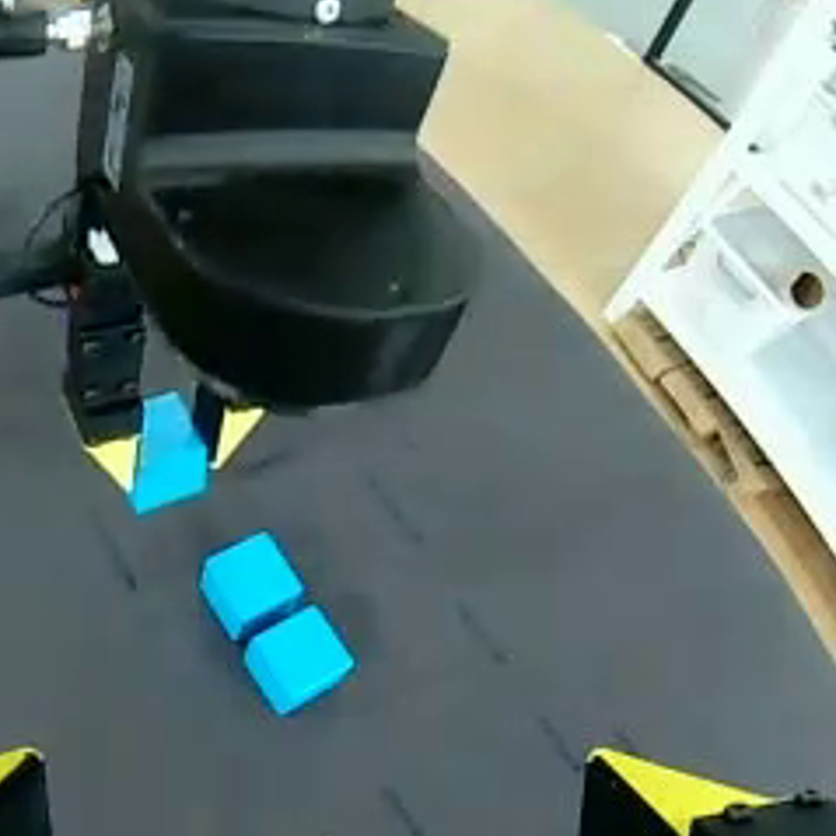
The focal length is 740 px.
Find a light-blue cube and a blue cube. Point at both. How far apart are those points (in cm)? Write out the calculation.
Light-blue cube: pixel (173, 459), depth ≈ 27.1 cm
Blue cube: pixel (299, 659), depth ≈ 28.7 cm
Offset across the image ≈ 9.0 cm
Depth offset = 28.7 − 27.1 = 1.6 cm
Straight-line distance = √(offset across the image² + depth offset²) = √(9.0² + 1.6²) = 9.1 cm
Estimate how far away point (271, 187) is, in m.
0.140
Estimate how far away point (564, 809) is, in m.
0.311
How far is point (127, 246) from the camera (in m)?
0.144
